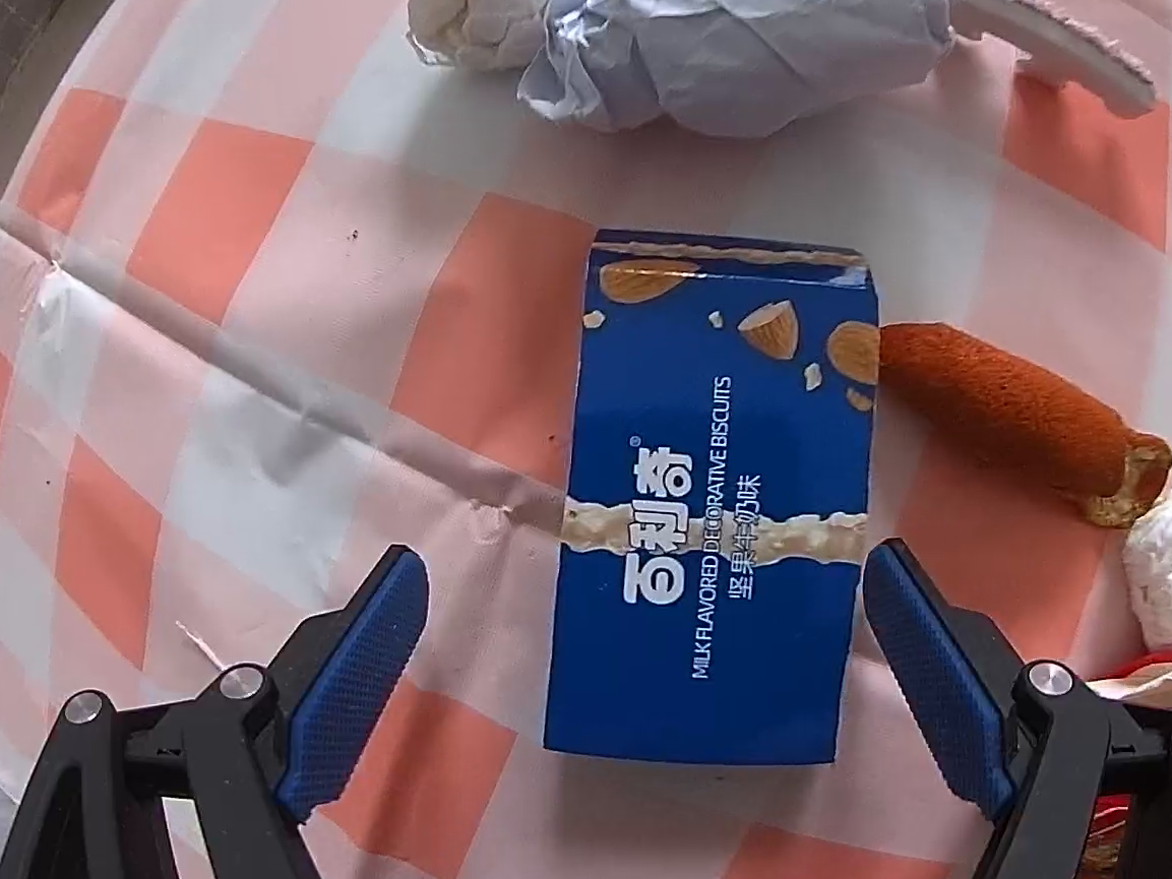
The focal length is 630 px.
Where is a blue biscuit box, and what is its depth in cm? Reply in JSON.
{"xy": [729, 360], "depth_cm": 10.9}
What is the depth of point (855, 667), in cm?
11.8
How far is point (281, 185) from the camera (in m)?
0.14
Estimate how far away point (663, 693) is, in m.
0.10
